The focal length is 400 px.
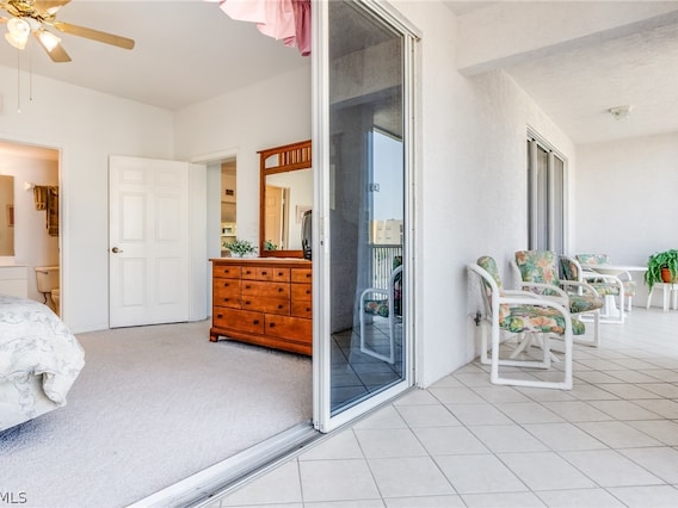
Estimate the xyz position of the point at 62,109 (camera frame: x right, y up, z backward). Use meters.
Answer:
(-2.94, 1.54, -4.11)

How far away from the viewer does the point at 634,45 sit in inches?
132

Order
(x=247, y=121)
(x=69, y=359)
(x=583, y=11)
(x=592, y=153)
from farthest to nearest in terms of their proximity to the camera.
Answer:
(x=592, y=153) > (x=247, y=121) > (x=583, y=11) > (x=69, y=359)

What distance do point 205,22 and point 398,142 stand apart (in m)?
1.85

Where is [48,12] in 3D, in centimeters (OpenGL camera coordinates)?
(-176, 146, -234)

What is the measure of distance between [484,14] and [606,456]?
9.19 ft

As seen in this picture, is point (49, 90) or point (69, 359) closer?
point (69, 359)

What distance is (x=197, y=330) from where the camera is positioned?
14.2 ft

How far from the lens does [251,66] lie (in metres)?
3.86

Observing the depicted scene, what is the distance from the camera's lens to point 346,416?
2.07m

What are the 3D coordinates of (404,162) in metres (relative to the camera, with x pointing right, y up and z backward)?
(0.42, 0.60, -2.62)

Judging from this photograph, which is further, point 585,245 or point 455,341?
point 585,245

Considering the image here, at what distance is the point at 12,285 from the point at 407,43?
5.51m

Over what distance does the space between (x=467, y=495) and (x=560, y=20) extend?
275 centimetres

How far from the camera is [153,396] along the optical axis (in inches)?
93.8

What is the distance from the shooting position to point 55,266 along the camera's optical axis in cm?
557

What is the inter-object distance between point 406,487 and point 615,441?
1107mm

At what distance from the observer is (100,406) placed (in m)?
2.23

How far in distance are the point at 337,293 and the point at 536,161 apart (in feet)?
12.9

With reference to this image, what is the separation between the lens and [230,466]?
5.31 feet

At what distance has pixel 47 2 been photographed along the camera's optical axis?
223 cm

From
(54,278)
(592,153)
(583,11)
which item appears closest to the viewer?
(583,11)

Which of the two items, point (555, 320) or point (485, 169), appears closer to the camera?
point (555, 320)
